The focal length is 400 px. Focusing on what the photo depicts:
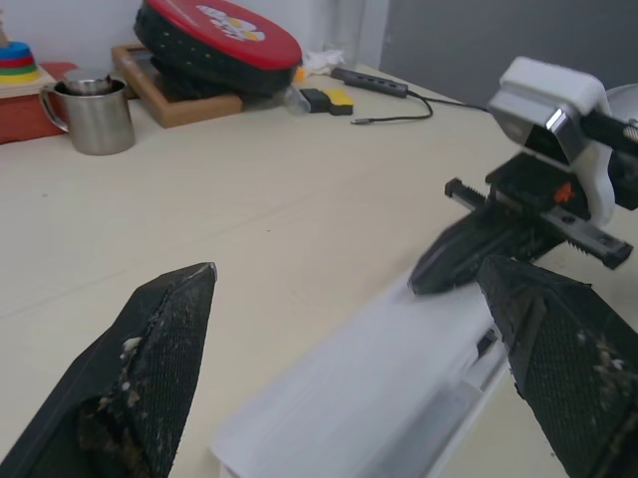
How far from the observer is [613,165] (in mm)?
201

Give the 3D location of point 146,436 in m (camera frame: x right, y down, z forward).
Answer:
(-0.028, 0.032, 0.063)

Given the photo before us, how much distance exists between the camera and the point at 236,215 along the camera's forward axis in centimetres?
38.4

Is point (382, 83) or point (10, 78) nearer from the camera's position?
point (10, 78)

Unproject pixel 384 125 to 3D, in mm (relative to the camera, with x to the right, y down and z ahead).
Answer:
(99, -175, 596)

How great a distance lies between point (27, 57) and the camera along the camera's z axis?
1.455 ft

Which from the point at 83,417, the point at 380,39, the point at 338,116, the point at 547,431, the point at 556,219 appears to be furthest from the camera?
the point at 380,39

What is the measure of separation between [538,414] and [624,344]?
0.03 metres

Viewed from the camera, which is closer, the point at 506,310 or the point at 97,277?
the point at 506,310

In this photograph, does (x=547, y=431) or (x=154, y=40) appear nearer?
(x=547, y=431)

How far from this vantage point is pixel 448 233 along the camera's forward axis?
0.23 m

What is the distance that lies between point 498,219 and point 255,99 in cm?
50.7

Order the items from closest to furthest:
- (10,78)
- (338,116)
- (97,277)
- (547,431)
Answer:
(547,431) → (97,277) → (10,78) → (338,116)

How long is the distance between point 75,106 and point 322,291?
1.131 ft

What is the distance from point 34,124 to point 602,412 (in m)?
0.56

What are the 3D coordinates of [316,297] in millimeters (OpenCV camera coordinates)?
(-2, 43, 301)

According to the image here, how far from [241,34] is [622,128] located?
52.1cm

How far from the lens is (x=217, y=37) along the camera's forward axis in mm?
506

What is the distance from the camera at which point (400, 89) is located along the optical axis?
69.8 centimetres

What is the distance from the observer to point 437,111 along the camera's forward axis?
0.67 m

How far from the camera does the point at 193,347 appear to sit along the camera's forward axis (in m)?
0.09

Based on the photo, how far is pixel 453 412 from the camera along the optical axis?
23.7 cm

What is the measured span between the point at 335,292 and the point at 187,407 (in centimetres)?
23.1
